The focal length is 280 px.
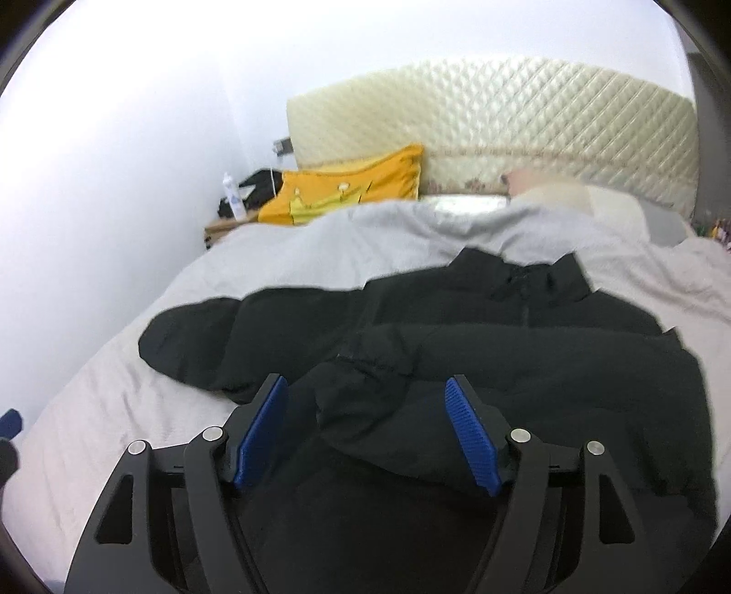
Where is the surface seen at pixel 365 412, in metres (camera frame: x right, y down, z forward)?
(0.001, 0.087, 0.217)

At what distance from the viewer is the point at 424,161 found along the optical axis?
2.941 ft

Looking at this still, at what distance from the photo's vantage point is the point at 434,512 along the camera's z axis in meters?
0.162

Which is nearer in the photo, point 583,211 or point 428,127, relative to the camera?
point 583,211

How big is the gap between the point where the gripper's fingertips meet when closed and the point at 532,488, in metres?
0.091

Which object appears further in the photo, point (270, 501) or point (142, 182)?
point (142, 182)

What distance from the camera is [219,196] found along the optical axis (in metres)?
1.281

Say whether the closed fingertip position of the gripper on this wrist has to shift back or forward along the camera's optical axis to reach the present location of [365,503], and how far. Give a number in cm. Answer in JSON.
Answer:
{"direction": "forward", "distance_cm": 4.9}

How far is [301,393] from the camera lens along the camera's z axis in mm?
275

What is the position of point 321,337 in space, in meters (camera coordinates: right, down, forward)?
(-0.050, 0.039, 0.336)

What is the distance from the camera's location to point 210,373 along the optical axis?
1.094 feet

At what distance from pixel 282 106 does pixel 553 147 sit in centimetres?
118.9

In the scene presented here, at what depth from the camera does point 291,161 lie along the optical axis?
126.3 cm

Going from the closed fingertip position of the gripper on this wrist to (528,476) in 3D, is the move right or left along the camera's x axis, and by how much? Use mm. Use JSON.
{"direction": "right", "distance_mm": 42}

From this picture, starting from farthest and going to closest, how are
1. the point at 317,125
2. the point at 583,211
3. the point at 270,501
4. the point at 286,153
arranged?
the point at 286,153 → the point at 317,125 → the point at 583,211 → the point at 270,501

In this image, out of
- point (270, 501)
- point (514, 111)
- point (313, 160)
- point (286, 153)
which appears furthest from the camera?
point (286, 153)

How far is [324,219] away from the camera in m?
0.621

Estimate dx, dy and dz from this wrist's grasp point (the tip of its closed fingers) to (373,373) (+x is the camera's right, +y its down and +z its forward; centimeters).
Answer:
(0.8, 2.3, 11.3)

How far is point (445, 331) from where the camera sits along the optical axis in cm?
25.7

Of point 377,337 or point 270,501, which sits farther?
point 377,337

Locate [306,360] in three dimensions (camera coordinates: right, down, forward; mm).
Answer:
(-65, 62, 310)

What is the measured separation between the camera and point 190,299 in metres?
0.627

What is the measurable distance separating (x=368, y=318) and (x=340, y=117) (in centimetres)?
95.5

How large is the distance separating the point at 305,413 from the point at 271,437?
0.586 ft

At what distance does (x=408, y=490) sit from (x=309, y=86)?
1.391m

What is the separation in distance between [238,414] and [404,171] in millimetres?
893

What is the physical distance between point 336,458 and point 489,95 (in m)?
1.025
